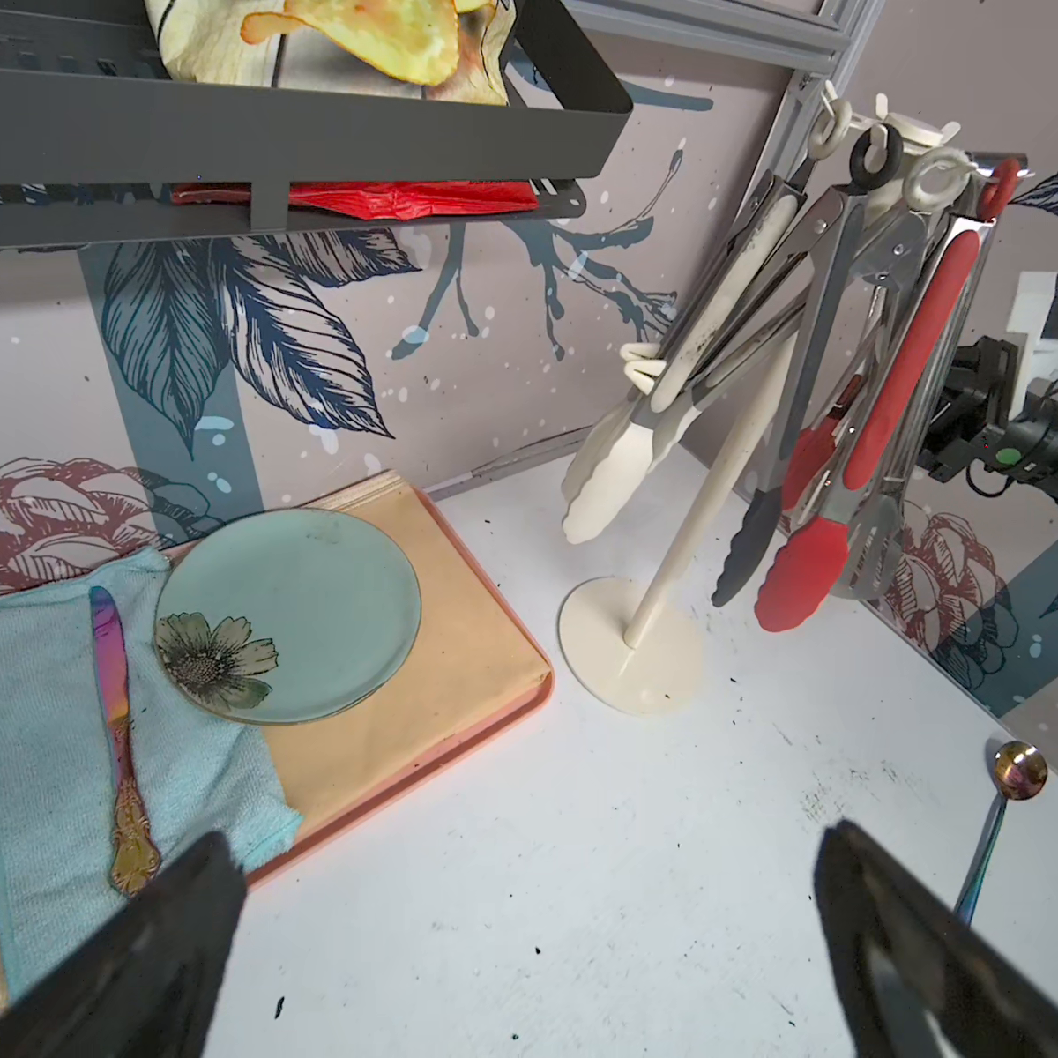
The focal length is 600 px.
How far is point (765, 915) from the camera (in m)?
0.419
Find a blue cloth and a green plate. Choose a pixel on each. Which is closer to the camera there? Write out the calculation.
Blue cloth: pixel (20, 641), depth: about 41.4 cm
Green plate: pixel (290, 607), depth: about 48.9 cm
Comparison: 41.4 < 48.9
Answer: blue cloth
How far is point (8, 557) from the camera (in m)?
0.441
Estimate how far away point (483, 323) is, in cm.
61.8
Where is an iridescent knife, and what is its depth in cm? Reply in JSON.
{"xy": [131, 831], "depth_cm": 36.1}
